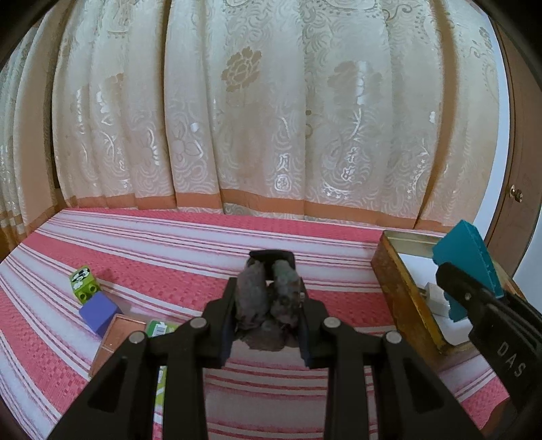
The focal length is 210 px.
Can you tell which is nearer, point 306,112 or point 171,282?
point 171,282

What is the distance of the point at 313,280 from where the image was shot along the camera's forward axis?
0.246m

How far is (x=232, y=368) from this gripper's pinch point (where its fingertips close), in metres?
0.083

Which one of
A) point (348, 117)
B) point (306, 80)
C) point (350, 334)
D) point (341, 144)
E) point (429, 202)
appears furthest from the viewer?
point (429, 202)

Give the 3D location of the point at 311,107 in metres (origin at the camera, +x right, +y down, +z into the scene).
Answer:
(0.078, -0.210, 0.297)

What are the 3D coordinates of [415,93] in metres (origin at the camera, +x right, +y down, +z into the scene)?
(0.280, -0.258, 0.243)

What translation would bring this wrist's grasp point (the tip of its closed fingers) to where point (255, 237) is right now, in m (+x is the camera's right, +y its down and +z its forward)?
(-0.015, -0.027, 0.193)

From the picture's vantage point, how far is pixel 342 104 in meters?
0.276

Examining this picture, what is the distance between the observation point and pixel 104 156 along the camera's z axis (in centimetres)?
32.0

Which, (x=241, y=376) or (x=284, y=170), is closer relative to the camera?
(x=241, y=376)

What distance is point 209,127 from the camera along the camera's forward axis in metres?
0.308

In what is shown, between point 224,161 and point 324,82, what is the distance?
0.229 meters

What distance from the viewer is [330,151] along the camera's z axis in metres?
0.327

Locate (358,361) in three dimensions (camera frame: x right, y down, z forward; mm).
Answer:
(32, 45, 56)

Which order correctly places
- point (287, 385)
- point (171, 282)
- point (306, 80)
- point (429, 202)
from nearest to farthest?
point (287, 385)
point (171, 282)
point (306, 80)
point (429, 202)

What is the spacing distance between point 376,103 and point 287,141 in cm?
17.2

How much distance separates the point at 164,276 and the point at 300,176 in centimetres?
26.5

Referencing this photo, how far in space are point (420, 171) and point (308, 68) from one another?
0.953 feet

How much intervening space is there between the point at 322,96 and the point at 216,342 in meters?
0.359

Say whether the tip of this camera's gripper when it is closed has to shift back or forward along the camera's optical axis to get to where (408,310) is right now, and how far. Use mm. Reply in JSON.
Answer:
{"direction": "forward", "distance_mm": 31}

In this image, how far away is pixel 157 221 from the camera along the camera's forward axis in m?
0.343

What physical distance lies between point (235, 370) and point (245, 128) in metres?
0.337

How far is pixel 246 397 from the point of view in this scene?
0.120m

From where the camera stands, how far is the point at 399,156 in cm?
32.1

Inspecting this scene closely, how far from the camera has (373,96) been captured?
0.254 metres

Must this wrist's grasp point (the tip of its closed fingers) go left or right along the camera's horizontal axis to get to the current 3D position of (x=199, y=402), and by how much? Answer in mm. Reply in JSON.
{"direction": "left", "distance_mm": 19}

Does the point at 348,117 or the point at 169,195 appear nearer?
the point at 348,117
